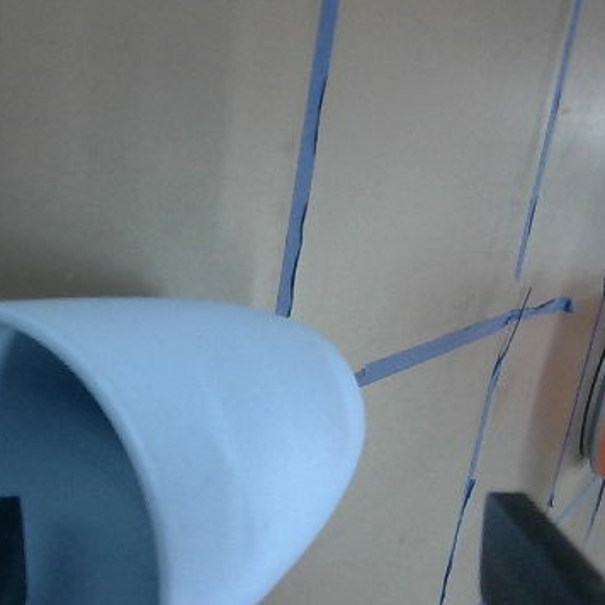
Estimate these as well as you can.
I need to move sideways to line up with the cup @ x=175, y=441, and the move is 1.4 centimeters left.
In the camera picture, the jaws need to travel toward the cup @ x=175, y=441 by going up.
